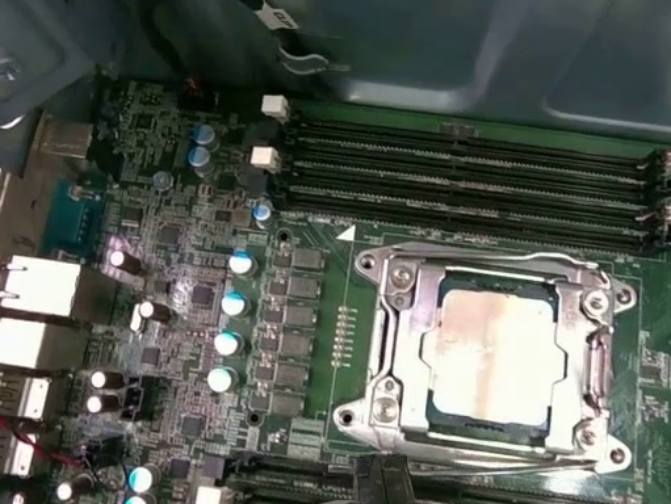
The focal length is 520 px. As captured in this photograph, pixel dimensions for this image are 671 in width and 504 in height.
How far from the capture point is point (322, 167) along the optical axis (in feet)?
0.660

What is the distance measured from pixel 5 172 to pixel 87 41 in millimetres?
50

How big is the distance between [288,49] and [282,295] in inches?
3.42

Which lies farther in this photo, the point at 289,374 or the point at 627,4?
the point at 289,374

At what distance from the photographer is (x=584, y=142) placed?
0.200 meters

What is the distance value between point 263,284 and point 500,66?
0.112 metres

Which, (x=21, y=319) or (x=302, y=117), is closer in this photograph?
(x=21, y=319)

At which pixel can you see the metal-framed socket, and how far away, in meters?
(389,348), 0.181 meters

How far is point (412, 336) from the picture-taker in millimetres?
181

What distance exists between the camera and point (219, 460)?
0.528 ft

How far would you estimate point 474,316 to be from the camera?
0.180 m

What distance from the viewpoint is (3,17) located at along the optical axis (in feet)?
0.424

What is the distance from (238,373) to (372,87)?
11.9 centimetres

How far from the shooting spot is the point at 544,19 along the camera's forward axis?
0.499 ft

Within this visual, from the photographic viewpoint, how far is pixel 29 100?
0.511 feet

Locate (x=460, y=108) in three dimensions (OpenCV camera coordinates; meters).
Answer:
(0.049, -0.056, 0.204)

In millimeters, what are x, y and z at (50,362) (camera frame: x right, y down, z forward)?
(-93, 36, 169)

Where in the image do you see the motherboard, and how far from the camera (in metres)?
(309, 320), 0.183 metres

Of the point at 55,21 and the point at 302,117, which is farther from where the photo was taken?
the point at 302,117
